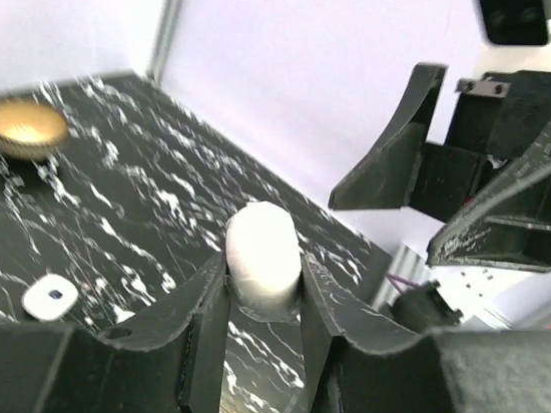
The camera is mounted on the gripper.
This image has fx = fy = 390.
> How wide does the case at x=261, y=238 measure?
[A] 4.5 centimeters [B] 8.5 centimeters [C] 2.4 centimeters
C
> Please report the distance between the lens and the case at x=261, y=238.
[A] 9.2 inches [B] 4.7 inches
B
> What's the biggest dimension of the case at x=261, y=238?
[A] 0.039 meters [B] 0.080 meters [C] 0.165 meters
A
